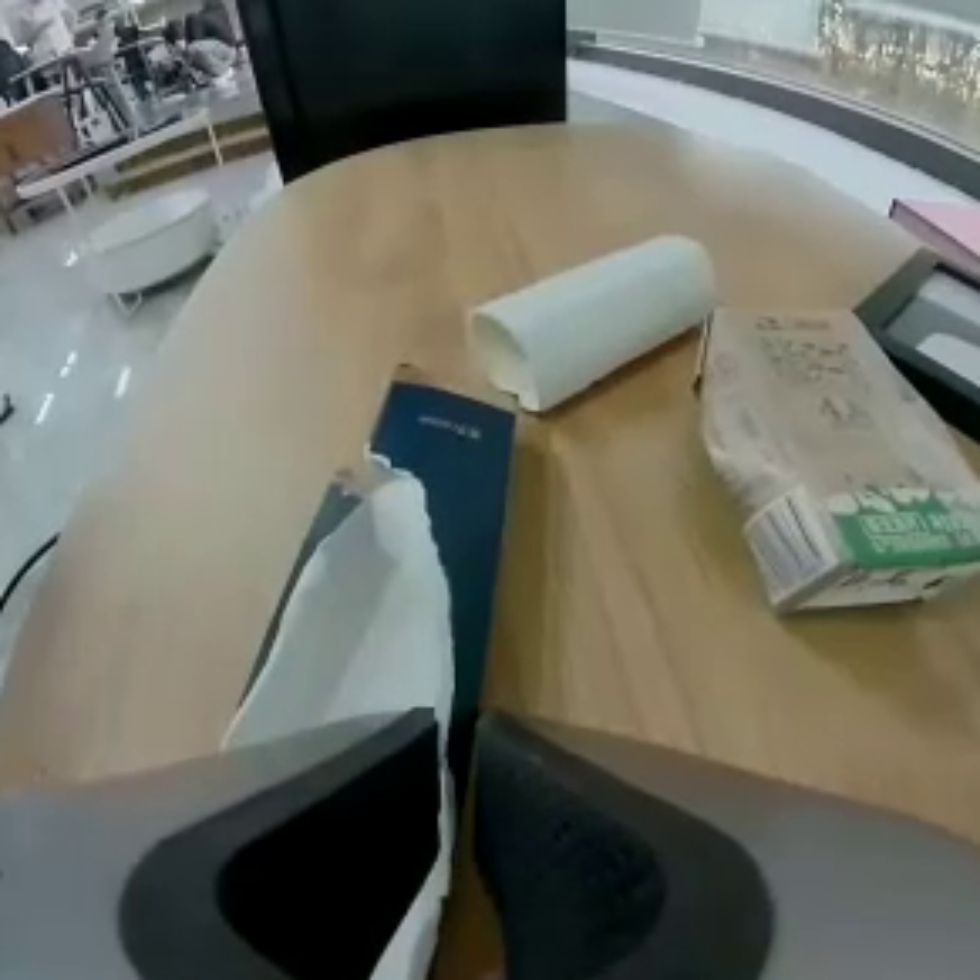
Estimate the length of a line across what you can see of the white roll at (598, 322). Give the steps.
Real size ≈ 4.1 cm
Opposite edges: (577, 268), (617, 368)
Apparent size = √((617 - 577)² + (368 - 268)²) = 108 px
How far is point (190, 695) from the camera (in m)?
0.123
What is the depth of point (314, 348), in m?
0.228
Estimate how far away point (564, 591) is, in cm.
13.6
